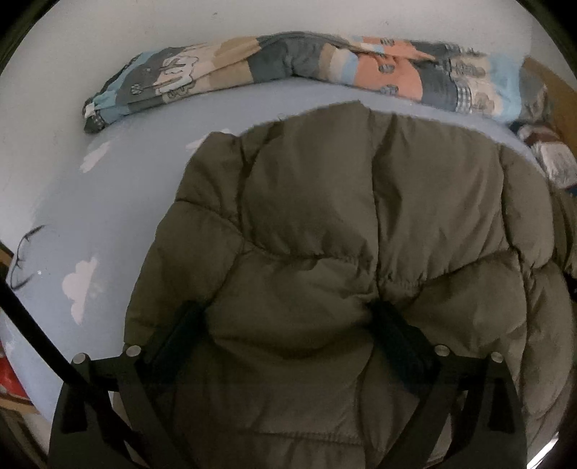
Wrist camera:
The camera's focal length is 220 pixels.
Input: Checking: how far is the light blue bed sheet seen at (108,202) from my camera right now? A rough figure will do. Answer in a sentence.
Output: The image puts the light blue bed sheet seen at (108,202) at a depth of 0.28 meters.
Input: Checking: how far is the rolled patchwork quilt seen at (288,69) from my camera right now? A rough figure will do. Answer in a sentence.
Output: The image puts the rolled patchwork quilt seen at (288,69) at a depth of 0.46 meters.
Input: Checking: how far is pixel (121,319) from my camera right now? A rough figure will do. Answer in a sentence.
Output: The image puts pixel (121,319) at a depth of 0.18 meters.
Input: Checking: how far is pixel (124,263) from my camera right now? A rough figure will do. Answer in a sentence.
Output: The image puts pixel (124,263) at a depth of 0.22 meters.
Input: Checking: how far is pixel (349,56) from my camera right now? A rough figure will do. Answer in a sentence.
Output: The image puts pixel (349,56) at a depth of 0.38 meters.
Input: Checking: how far is pixel (427,104) from my camera right now? A rough figure will do. Answer in a sentence.
Output: The image puts pixel (427,104) at a depth of 0.40 meters.
